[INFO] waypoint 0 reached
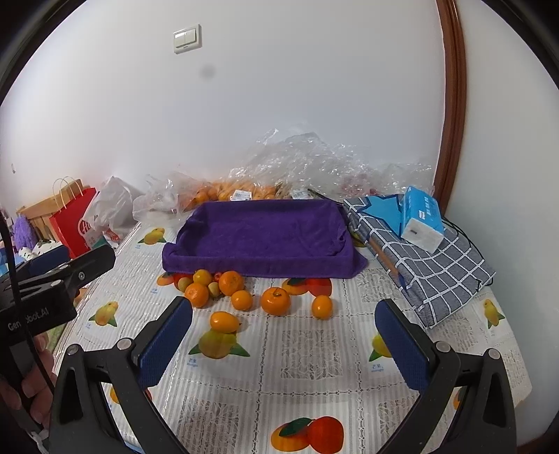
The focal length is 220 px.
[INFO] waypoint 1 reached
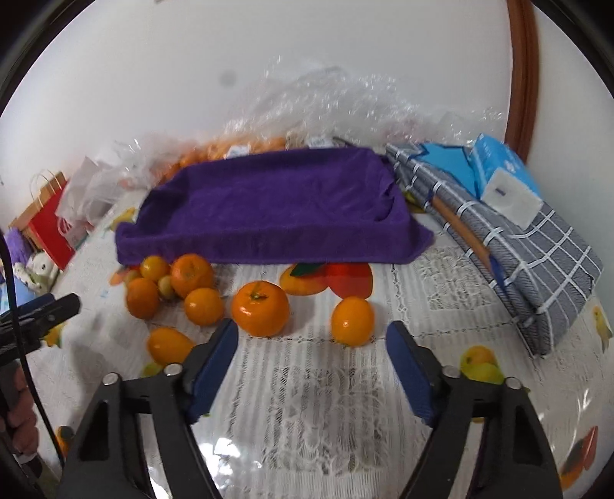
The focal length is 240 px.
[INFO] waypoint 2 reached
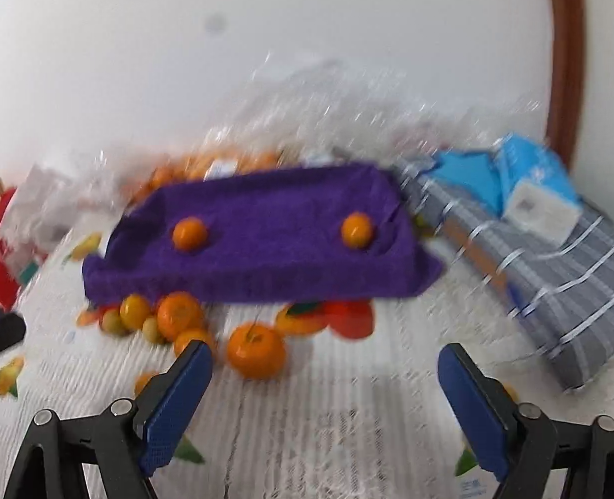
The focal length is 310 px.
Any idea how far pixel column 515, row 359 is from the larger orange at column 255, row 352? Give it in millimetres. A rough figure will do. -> 198
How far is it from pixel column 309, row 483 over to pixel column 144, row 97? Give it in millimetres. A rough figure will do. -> 656
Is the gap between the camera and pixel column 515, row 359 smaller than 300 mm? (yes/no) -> Yes.
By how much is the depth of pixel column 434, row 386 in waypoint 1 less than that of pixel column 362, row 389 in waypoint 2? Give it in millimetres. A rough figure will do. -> 135
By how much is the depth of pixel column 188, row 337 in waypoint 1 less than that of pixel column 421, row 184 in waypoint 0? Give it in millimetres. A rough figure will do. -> 398
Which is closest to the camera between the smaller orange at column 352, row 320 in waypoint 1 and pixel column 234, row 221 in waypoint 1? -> smaller orange at column 352, row 320 in waypoint 1
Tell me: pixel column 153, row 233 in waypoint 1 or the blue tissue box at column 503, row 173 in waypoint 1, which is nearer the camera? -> blue tissue box at column 503, row 173 in waypoint 1
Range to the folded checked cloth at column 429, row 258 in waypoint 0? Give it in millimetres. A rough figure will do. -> 364
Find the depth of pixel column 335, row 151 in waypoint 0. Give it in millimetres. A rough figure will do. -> 567
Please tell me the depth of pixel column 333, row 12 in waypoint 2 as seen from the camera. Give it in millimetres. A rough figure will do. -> 406
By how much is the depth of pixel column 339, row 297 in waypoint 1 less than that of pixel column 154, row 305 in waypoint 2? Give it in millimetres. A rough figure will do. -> 72
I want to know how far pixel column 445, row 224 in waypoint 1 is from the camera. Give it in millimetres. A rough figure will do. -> 233
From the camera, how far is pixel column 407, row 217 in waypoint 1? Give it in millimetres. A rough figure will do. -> 211
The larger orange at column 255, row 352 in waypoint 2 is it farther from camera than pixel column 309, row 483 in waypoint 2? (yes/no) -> Yes.
